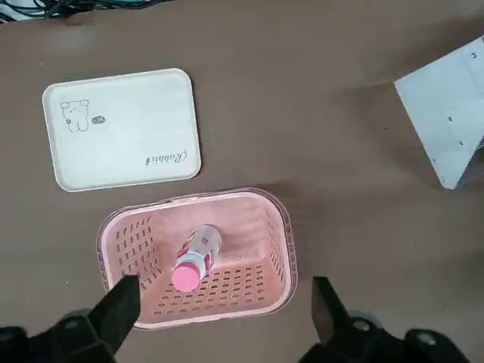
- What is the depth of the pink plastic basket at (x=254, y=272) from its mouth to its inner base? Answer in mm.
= 171
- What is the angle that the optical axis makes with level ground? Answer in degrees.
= 85
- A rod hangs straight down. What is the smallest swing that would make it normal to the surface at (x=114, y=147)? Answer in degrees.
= 0
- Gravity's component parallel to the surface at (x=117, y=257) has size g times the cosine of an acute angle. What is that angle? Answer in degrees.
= 4
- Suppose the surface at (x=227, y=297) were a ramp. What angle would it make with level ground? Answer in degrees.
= 86
